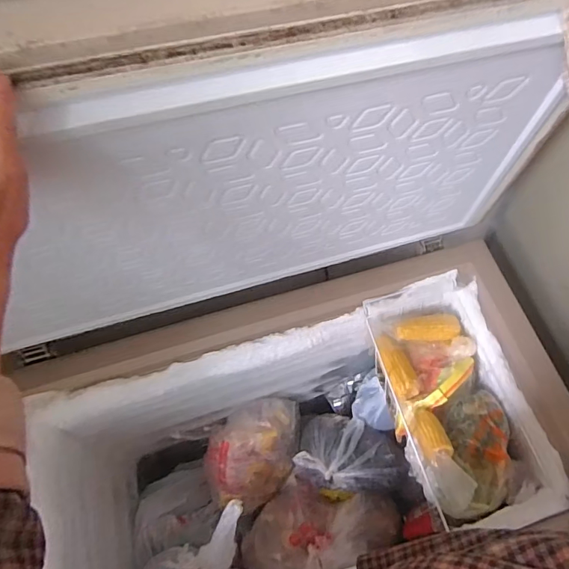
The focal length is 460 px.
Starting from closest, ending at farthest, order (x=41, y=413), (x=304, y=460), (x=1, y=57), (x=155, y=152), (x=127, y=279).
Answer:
(x=1, y=57) < (x=155, y=152) < (x=127, y=279) < (x=41, y=413) < (x=304, y=460)

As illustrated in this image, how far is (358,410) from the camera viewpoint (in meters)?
1.029

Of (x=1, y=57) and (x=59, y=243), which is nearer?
(x=1, y=57)

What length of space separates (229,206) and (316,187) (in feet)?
0.319

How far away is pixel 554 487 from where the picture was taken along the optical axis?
0.615 m

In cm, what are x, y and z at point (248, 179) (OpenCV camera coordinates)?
(-3.0, -10.3, 48.0)

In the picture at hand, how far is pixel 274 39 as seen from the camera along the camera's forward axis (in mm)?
331

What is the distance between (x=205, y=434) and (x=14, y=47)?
2.954 ft

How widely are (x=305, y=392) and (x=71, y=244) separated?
0.660 metres

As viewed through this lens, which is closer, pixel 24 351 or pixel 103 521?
pixel 24 351

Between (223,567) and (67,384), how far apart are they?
429 millimetres

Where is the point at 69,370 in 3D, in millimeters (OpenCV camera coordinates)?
(-322, 137, 788)

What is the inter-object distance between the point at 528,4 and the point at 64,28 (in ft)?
1.075

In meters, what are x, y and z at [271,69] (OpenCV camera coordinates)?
(-0.005, -0.158, 0.356)

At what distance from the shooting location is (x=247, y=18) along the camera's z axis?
1.047 feet

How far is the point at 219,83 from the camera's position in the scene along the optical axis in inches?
14.10

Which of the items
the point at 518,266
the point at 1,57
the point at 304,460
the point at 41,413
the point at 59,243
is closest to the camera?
the point at 1,57

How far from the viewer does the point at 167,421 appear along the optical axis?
0.977 m

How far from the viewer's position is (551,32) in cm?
36.3

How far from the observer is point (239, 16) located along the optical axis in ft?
1.041

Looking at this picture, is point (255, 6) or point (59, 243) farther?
point (59, 243)

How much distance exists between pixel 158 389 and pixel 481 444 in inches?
20.68

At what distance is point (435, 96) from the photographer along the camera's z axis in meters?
0.415
